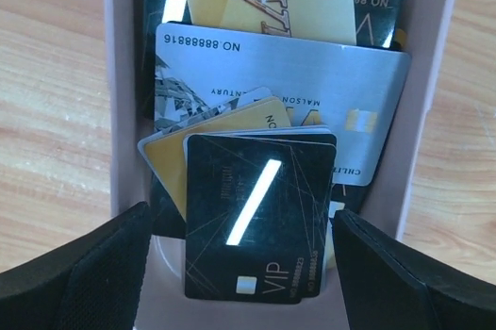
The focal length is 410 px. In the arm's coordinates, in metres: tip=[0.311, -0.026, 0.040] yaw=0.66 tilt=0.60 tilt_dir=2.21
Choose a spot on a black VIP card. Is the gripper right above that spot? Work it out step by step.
Black VIP card: at (257, 178)
Spot straight below the gripper: (241, 202)
Error right in the picture ≈ 0.006 m
Error up in the picture ≈ 0.011 m
Picture right, in the arm's axes = (cos(yaw), sin(yaw)) = (cos(0.66), sin(0.66)) = (0.790, 0.613)
Picture up, in the arm's axes = (-sin(yaw), cos(yaw)) = (-0.613, 0.790)
Move = error right * picture right + error up * picture up = 0.006 * (0.790, 0.613) + 0.011 * (-0.613, 0.790) = (-0.002, 0.012) m
Goal = tip + move = (0.311, -0.026) + (-0.002, 0.012) = (0.309, -0.014) m
Distance to move = sqrt((-0.002)^2 + 0.012^2) = 0.012 m
Lined up (within 0.02 m)? 0.012 < 0.02, so yes
